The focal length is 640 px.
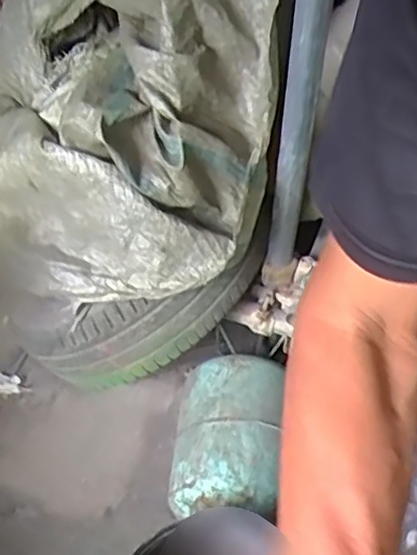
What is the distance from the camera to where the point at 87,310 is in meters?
1.067

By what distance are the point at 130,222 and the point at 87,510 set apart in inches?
24.02

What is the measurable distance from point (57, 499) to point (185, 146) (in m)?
0.744

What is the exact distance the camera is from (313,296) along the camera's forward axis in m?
0.380

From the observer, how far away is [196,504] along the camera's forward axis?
1050 mm

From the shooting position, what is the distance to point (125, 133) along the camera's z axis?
929 mm

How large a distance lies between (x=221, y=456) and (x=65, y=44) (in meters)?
0.721

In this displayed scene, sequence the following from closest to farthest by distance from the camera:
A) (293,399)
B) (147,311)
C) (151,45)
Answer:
(293,399), (151,45), (147,311)

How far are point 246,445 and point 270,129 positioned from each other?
1.694 ft

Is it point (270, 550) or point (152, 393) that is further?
point (152, 393)

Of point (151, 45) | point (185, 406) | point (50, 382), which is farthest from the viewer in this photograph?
point (50, 382)

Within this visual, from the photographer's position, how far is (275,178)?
40.44 inches

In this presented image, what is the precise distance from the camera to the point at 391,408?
0.348 m

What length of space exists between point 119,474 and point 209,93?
30.38 inches

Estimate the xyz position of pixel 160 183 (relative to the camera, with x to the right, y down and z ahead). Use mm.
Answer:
(-72, -140, 960)

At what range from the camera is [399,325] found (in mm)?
356

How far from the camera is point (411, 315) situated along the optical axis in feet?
1.152

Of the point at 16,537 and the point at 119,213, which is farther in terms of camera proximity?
the point at 16,537

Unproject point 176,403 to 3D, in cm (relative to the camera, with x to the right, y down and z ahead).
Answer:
(-7.1, 27.9, 140.7)

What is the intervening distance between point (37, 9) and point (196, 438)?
754 millimetres

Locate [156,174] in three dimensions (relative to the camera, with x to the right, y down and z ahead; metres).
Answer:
(-0.076, -0.153, 0.957)

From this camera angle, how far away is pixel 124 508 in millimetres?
1238

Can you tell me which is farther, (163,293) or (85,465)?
(85,465)
